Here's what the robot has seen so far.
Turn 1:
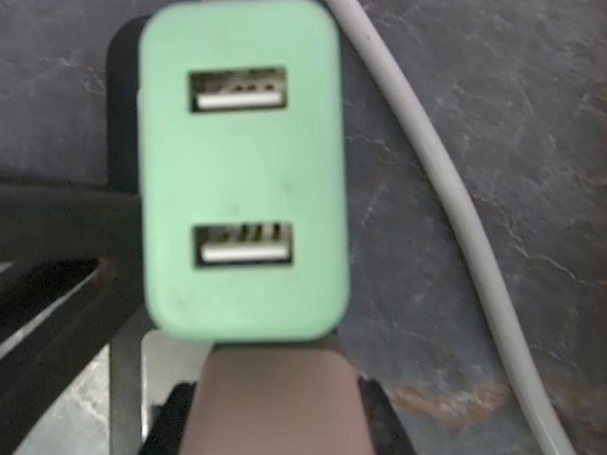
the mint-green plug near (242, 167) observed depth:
0.063 m
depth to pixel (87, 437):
0.147 m
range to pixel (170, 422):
0.089 m
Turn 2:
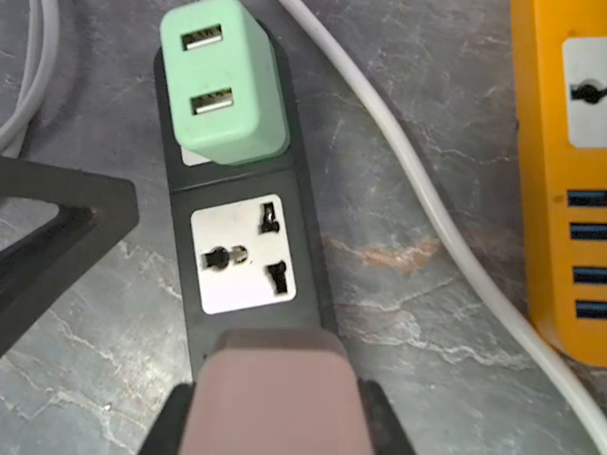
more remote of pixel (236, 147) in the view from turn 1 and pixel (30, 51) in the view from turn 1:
pixel (30, 51) in the view from turn 1
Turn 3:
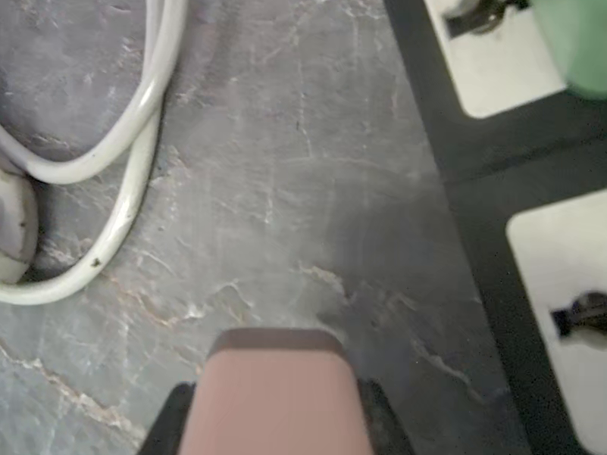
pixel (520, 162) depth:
0.086 m
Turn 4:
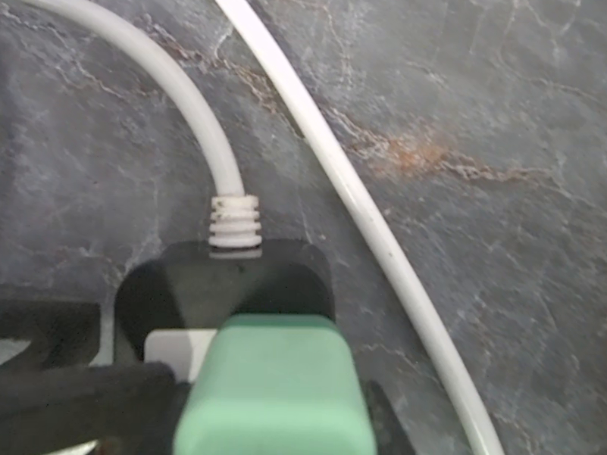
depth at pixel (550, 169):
0.143 m
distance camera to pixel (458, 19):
0.140 m
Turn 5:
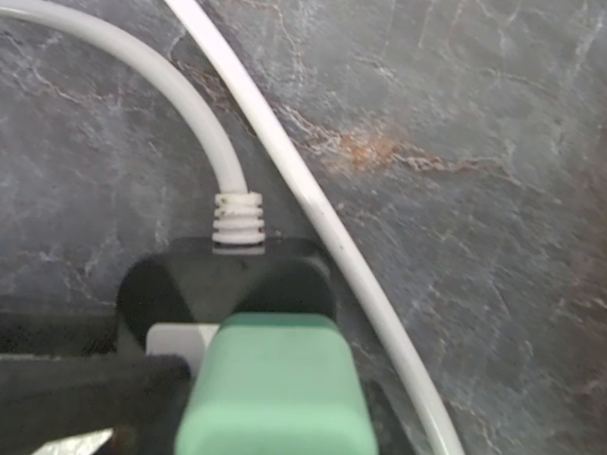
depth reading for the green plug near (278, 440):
0.069 m
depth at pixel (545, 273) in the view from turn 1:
0.142 m
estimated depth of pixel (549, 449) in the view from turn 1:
0.143 m
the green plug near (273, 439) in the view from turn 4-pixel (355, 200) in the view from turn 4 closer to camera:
the green plug near (273, 439) in the view from turn 4
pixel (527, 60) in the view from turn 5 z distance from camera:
0.141 m
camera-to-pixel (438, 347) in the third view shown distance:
0.125 m
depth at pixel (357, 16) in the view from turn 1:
0.128 m
